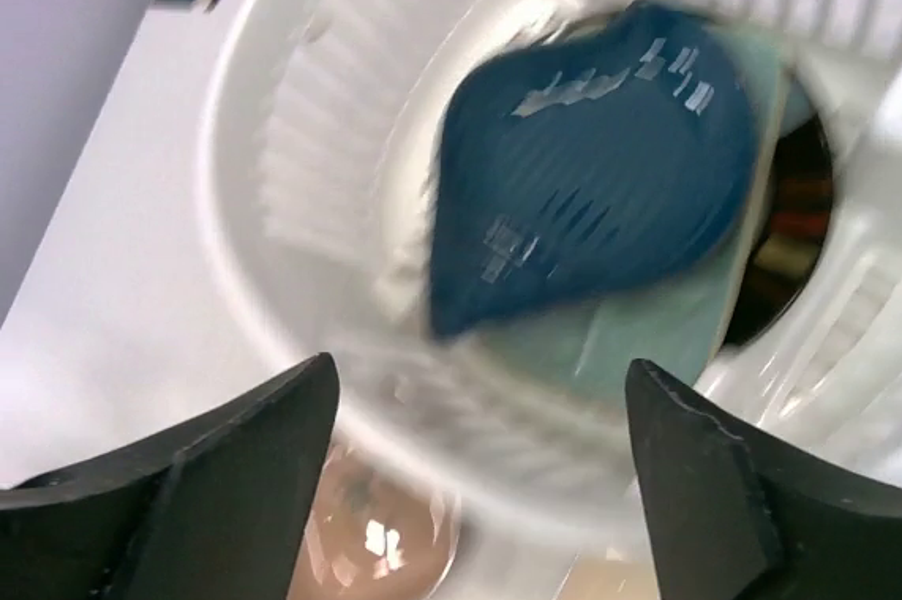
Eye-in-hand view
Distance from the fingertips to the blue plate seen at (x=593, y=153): 0.192 metres.
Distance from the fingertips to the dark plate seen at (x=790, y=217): 0.238 metres.
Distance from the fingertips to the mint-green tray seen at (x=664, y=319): 0.174 metres.
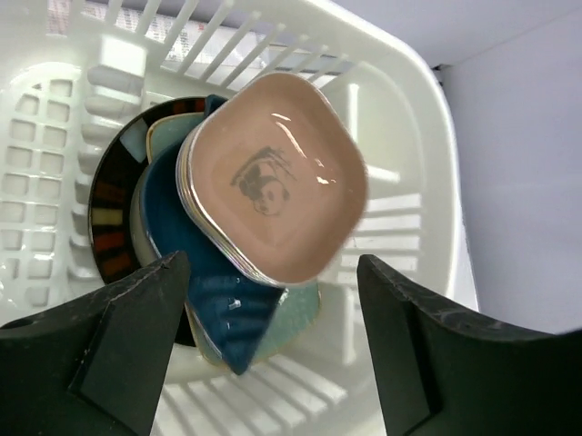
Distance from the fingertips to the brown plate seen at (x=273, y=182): 0.153 metres.
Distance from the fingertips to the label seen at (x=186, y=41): 0.237 metres.
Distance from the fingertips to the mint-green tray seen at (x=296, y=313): 0.199 metres.
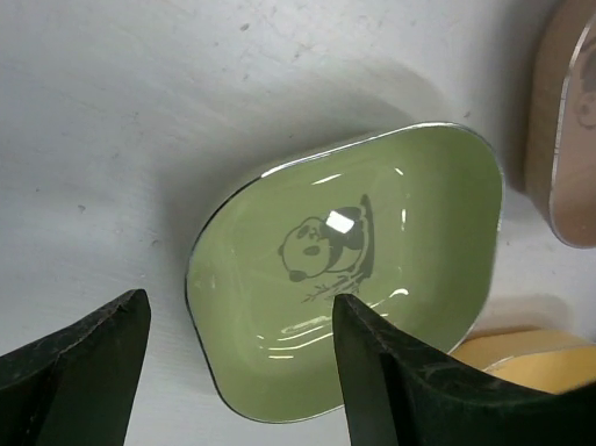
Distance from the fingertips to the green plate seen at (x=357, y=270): 0.108 metres.
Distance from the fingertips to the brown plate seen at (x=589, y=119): 0.213 metres.
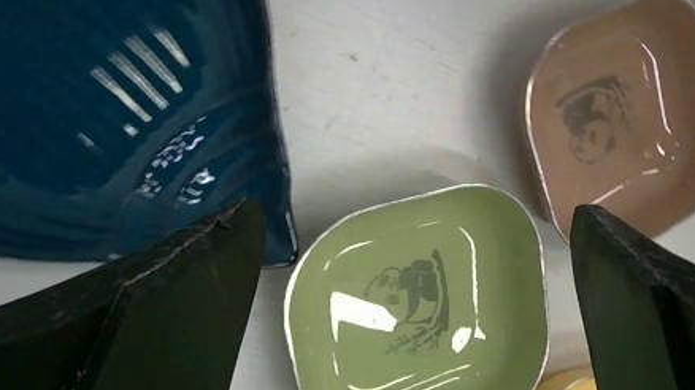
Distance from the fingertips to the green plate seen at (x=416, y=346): 0.228 metres.
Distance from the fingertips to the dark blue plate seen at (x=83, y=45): 0.180 metres.
